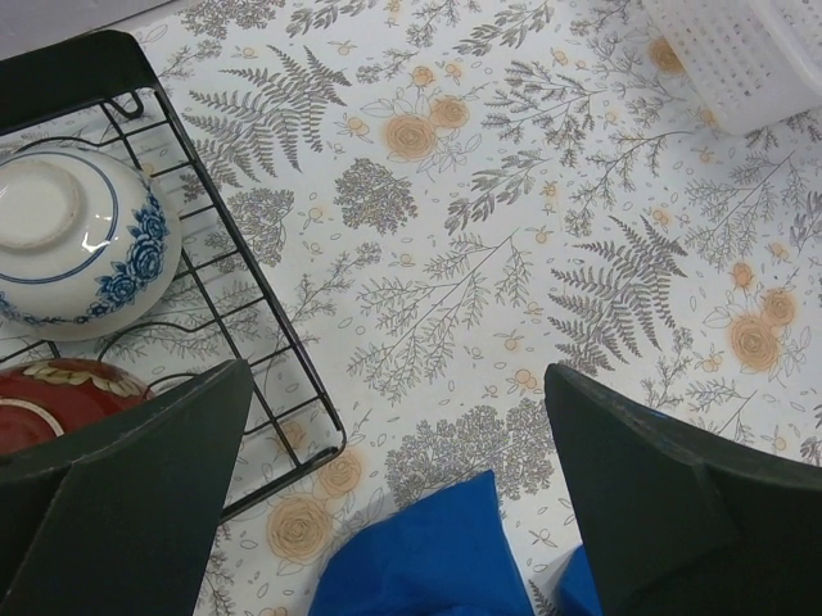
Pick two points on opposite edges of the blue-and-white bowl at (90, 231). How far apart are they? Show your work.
True size: about 10.5 cm
Edges: (90, 152), (90, 338)
Apparent size = 338 - 152 = 186 px
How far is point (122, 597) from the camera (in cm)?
8.4
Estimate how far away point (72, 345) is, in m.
0.309
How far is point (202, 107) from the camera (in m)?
0.369
